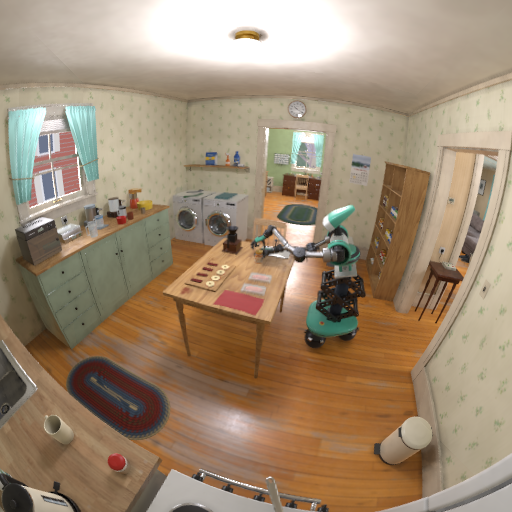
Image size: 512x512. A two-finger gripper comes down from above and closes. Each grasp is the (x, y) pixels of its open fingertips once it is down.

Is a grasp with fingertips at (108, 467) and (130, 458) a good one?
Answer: Yes

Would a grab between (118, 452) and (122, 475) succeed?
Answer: Yes

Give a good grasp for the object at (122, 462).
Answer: [[113, 473], [125, 455]]

